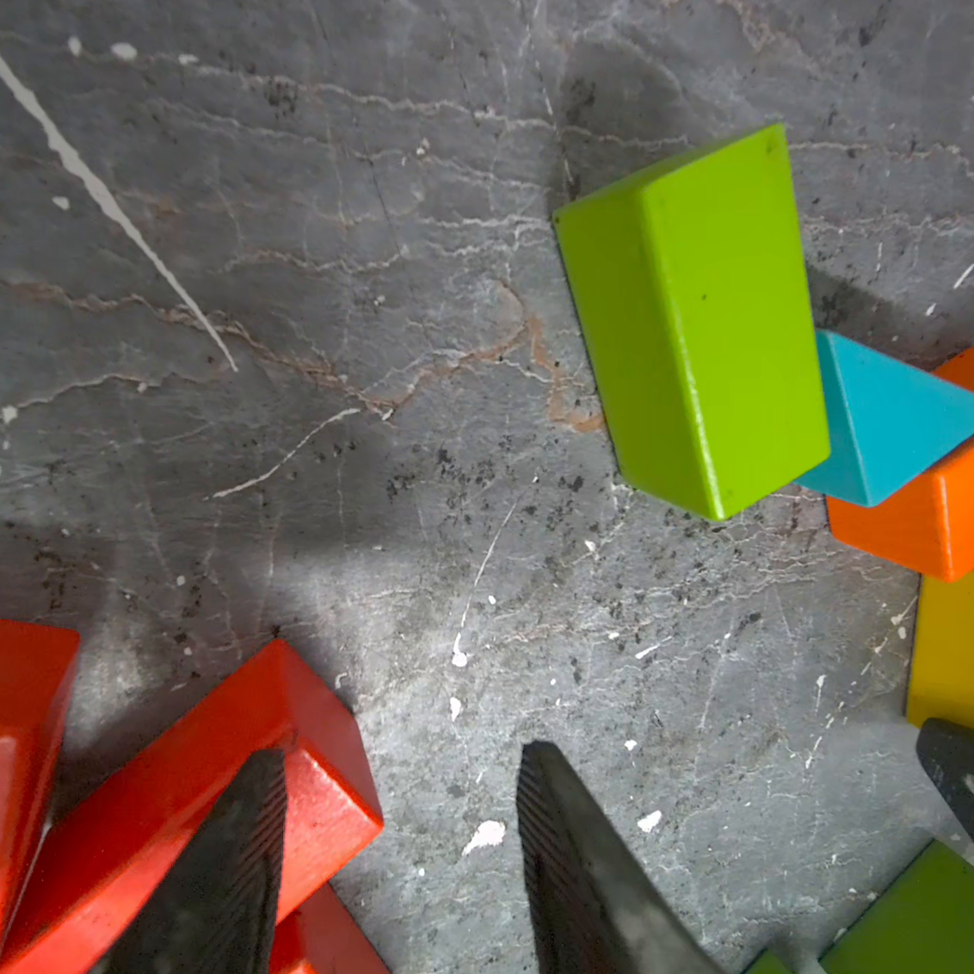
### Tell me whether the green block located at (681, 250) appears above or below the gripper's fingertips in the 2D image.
above

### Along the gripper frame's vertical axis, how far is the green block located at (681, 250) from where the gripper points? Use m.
0.074 m up

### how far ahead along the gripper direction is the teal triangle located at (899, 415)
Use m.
0.047 m

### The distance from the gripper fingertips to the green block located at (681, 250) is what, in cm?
9.5 cm

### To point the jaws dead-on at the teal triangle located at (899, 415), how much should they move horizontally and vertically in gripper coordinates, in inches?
4.0 in to the right; 1.7 in up

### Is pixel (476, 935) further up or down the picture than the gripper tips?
down

